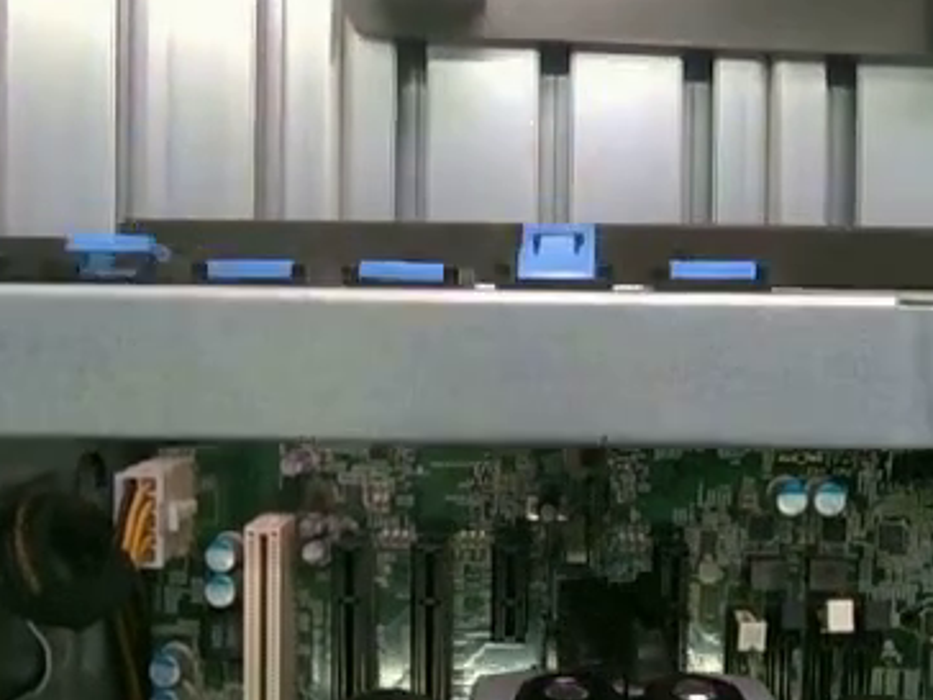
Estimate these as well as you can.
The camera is 281 millimeters above the tabletop.
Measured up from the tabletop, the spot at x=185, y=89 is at 0 millimeters.
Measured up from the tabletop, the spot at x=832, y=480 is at 22 millimeters.
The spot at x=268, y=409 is 170 millimeters above the tabletop.
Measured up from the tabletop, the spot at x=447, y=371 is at 170 millimeters.
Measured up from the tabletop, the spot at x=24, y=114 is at 0 millimeters.
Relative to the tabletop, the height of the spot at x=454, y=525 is 20 millimeters.
